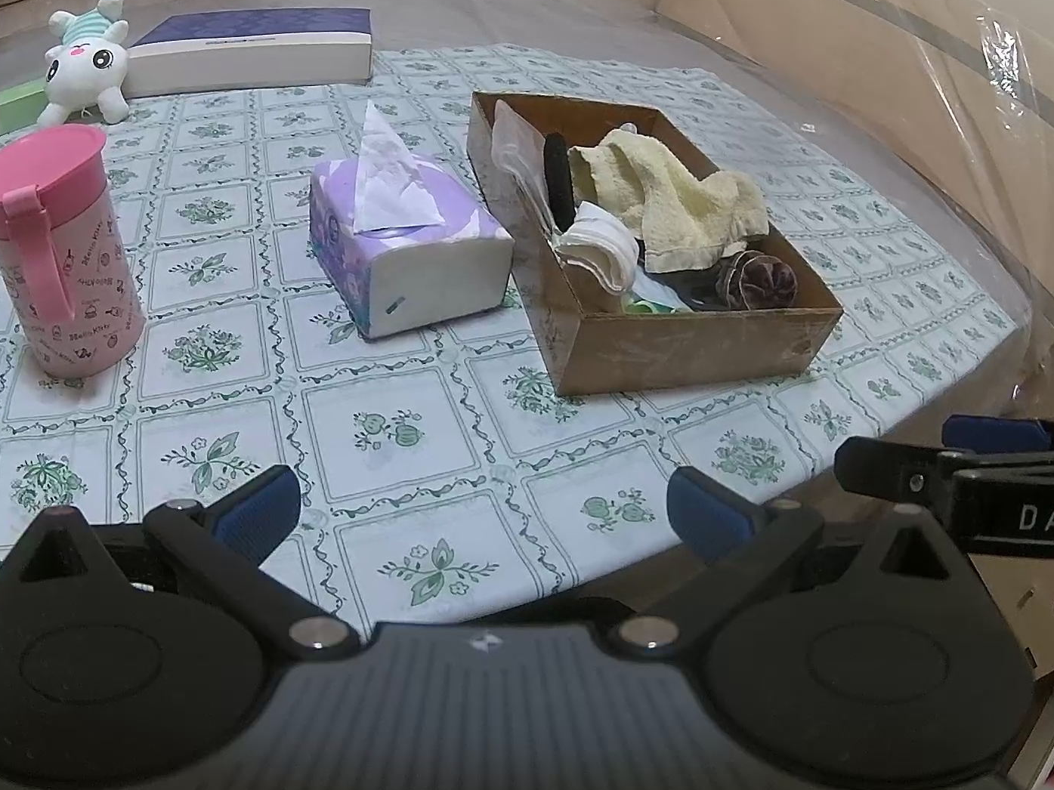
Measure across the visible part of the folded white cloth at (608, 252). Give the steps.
Real size ≈ 4.8 cm
Edges: (571, 226), (636, 272)
Size in pixels = sqrt((636 - 571)^2 + (272 - 226)^2) = 80 px
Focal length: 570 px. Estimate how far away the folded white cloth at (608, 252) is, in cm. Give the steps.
Distance = focal length * real size / size in pixels = 570 * 4.8 / 80 = 34.2 cm
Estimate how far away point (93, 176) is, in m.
0.25
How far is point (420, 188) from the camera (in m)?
0.36
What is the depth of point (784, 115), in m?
0.97
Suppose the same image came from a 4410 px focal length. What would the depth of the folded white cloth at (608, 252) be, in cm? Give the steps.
Distance = focal length * real size / size in pixels = 4410 * 4.8 / 80 = 264.6 cm
